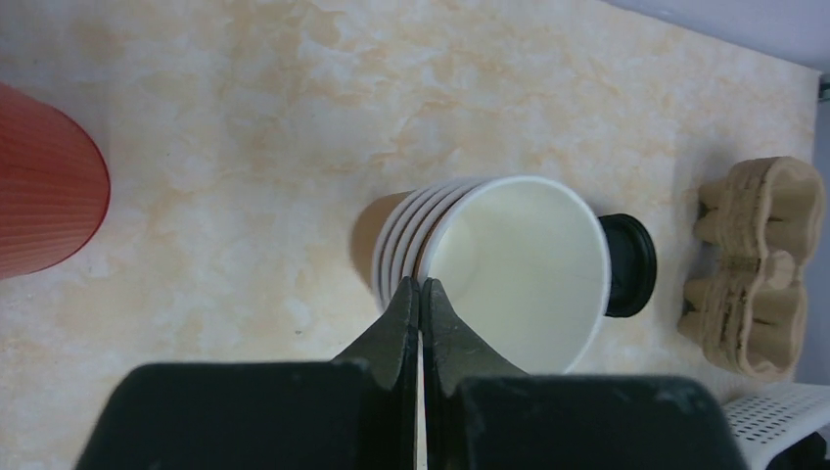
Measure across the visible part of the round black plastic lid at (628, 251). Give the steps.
Real span ≈ 9.1 cm
Edge pixels: (626, 215), (633, 314)
Span in the image = √((633 − 626)² + (314 − 215)²) = 99 px
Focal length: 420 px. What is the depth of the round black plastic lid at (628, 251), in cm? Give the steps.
Depth = focal length × real span / span in the image = 420 × 9.1 / 99 = 38.6 cm
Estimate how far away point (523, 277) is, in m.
0.211
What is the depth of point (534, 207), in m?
0.187
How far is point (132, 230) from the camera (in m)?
0.267
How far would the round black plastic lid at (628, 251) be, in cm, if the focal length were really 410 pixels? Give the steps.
Depth = focal length × real span / span in the image = 410 × 9.1 / 99 = 37.7 cm
